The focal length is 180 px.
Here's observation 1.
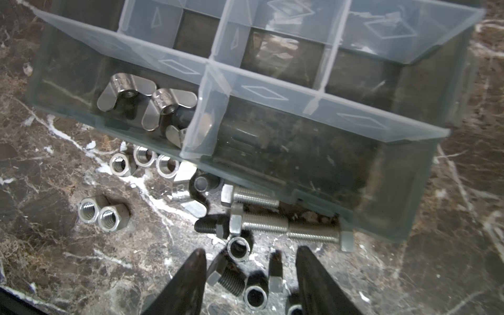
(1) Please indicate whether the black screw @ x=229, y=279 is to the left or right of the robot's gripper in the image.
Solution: left
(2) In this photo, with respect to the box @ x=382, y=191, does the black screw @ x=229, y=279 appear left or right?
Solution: left
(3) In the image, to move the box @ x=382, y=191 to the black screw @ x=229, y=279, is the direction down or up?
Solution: down
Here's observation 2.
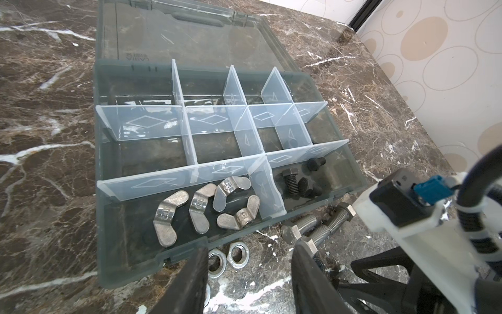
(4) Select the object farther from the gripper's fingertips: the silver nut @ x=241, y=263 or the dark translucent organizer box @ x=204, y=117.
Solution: the dark translucent organizer box
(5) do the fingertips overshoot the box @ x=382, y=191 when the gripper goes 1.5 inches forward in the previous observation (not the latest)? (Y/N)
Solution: N
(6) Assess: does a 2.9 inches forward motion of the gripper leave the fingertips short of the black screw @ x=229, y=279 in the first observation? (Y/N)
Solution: N
